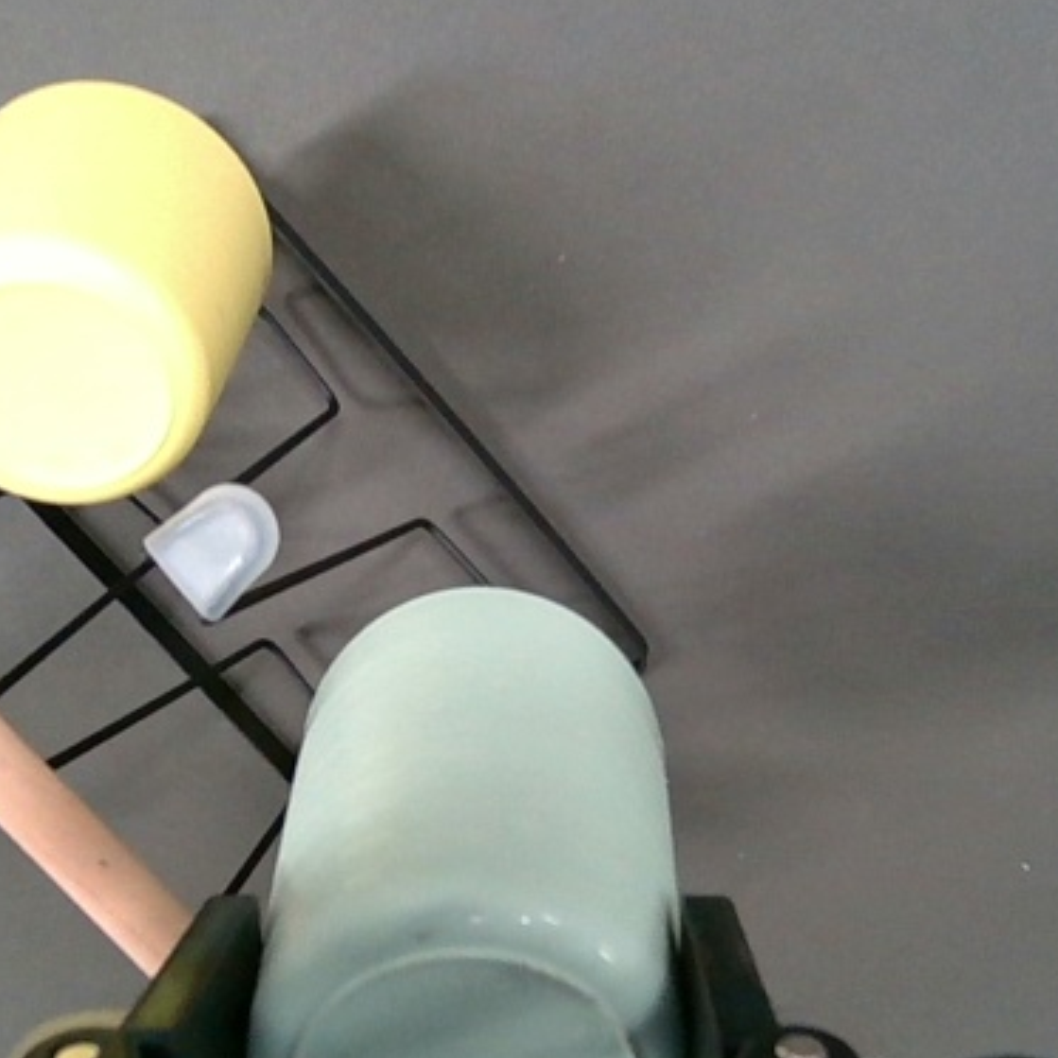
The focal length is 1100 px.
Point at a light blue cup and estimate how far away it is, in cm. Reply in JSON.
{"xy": [463, 1011], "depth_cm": 12.2}
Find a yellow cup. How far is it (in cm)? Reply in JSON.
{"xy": [78, 310], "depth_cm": 20.0}
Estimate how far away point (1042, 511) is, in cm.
33.9
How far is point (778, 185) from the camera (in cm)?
31.9
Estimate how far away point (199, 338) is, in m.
0.211
